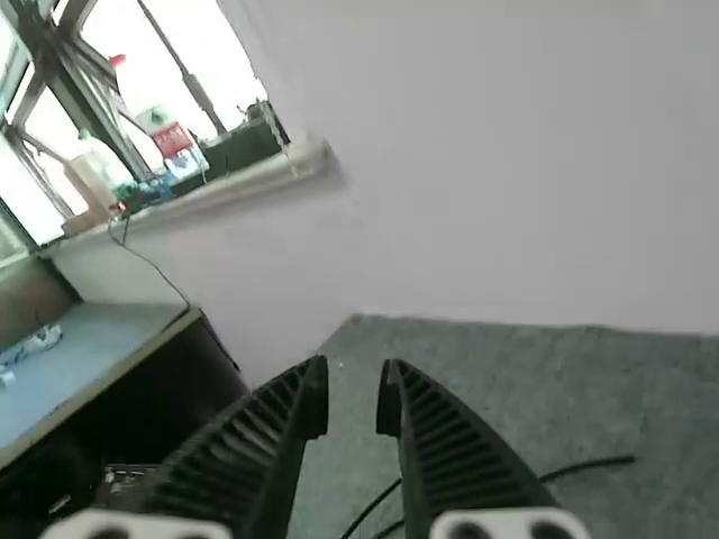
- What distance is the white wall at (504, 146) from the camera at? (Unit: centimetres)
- 45.3 centimetres
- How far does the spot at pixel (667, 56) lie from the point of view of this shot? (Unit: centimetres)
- 33.9 centimetres
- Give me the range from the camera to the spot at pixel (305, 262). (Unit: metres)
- 0.765 metres
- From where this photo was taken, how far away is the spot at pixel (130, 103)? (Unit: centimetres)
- 77.7 centimetres
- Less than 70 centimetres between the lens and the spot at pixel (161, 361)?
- nope
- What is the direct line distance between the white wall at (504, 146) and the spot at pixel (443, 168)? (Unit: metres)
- 0.075 metres
